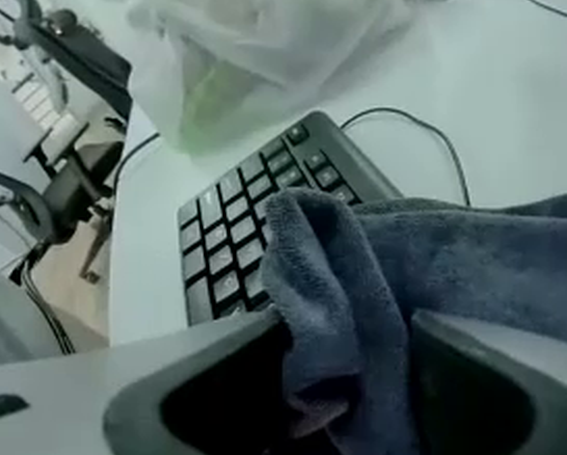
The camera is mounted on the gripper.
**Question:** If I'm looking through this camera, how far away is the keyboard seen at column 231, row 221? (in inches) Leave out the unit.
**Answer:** 7.9

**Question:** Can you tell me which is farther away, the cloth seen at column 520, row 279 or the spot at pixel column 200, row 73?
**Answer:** spot at pixel column 200, row 73

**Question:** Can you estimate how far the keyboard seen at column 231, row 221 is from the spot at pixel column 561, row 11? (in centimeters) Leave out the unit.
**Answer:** 34.7

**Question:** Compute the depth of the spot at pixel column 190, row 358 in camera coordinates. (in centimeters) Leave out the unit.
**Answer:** 8.2

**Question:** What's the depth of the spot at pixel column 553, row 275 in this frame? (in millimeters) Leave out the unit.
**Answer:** 92

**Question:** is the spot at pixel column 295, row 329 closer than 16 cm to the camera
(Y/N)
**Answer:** Y.

